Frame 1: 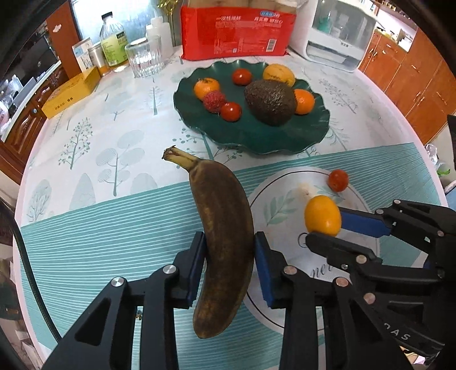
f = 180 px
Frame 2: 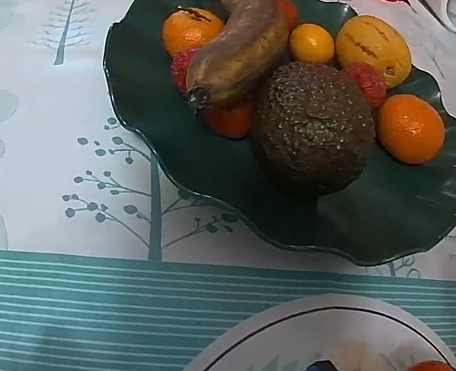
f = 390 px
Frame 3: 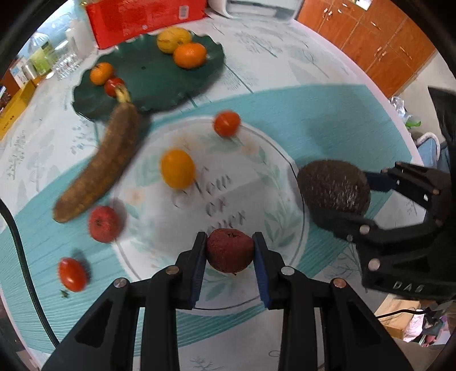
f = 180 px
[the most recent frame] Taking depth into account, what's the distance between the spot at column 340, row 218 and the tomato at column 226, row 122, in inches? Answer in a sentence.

That's roughly 5.2 inches.

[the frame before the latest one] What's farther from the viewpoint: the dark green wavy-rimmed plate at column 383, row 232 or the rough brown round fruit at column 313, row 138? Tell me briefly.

The dark green wavy-rimmed plate, I'd say.

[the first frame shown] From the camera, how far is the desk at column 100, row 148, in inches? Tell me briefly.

Somewhere near 8.4 inches.

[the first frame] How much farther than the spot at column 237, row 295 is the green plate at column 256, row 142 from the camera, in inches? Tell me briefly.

Just about 3.7 inches.

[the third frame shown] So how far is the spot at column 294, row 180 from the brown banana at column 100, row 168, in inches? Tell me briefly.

About 7.6 inches.

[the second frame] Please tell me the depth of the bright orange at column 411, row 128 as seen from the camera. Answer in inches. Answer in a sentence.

I'd estimate 8.5 inches.

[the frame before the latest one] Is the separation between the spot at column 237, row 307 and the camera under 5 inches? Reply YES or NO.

NO

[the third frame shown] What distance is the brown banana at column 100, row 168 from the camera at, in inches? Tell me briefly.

4.9 inches or so.

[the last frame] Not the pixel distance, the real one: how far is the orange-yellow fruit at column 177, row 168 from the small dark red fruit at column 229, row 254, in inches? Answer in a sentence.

It's about 3.2 inches.

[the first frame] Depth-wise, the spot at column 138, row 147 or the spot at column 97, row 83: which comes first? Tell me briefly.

Should be the spot at column 138, row 147.

